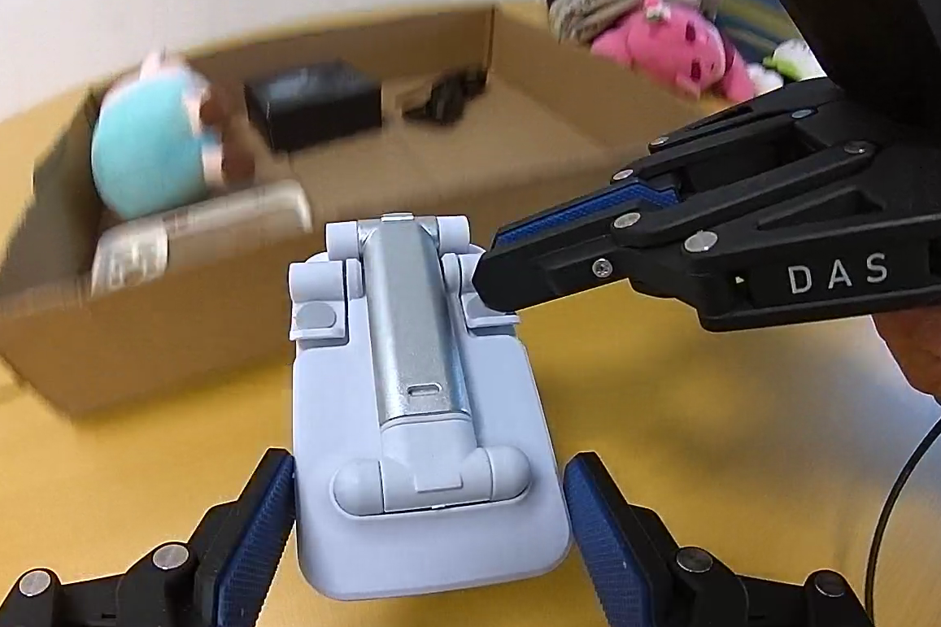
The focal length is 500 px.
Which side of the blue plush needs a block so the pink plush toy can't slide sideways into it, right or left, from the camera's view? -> right
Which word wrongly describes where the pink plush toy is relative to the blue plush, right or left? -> left
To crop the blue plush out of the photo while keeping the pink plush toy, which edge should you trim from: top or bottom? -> bottom
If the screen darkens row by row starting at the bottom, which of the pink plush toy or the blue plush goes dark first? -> the blue plush
